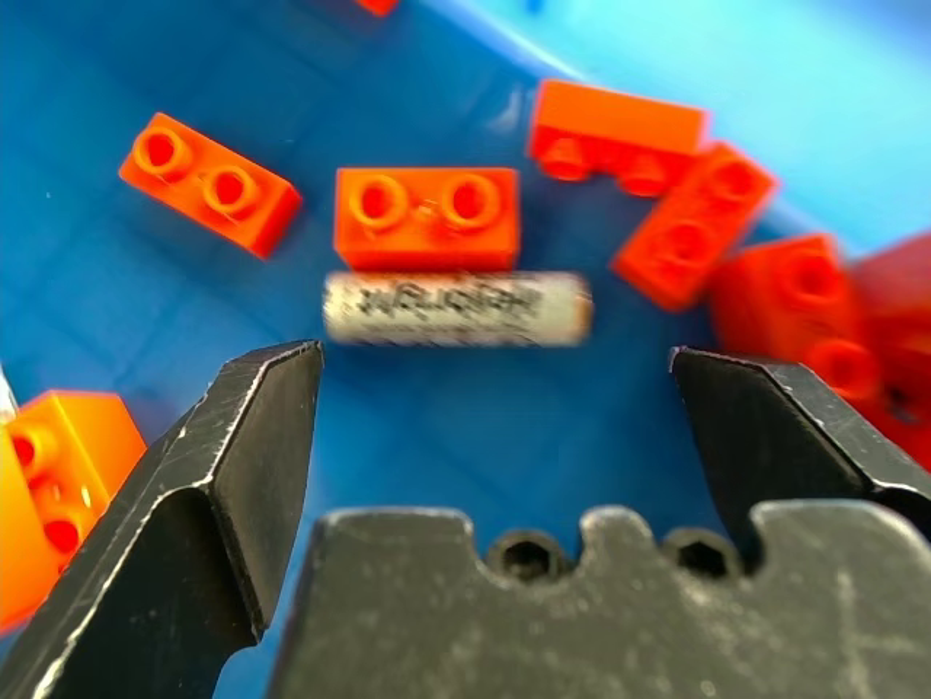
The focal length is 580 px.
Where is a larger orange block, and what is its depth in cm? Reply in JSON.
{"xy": [671, 255], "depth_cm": 10.6}
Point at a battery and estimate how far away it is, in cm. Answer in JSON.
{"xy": [534, 309], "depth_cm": 10.5}
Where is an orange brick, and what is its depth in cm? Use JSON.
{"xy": [182, 168], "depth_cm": 11.1}
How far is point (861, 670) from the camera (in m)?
0.041
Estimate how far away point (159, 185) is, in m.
0.113
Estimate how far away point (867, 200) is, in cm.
11.4
